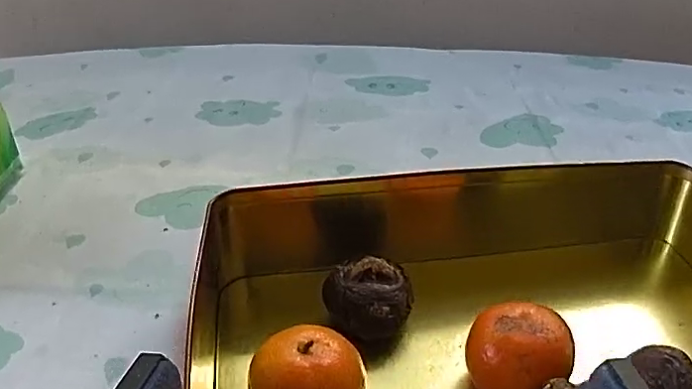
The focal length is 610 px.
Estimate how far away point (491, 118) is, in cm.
44.2
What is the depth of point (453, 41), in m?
0.677
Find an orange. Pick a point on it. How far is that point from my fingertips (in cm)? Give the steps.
Where the fingertips would meet: pixel (380, 355), depth ≈ 13.1 cm
Orange: pixel (304, 377), depth ≈ 19.4 cm
Forward = object depth - fingertip depth = 19.4 - 13.1 = 6.3 cm
Right of the fingertips ≈ -2.5 cm
Down from the fingertips ≈ 2.5 cm
Straight-line distance = sqrt(forward^2 + right^2 + down^2) = sqrt(6.3^2 + (-2.5)^2 + 2.5^2) = 7.2 cm
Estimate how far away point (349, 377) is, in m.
0.200
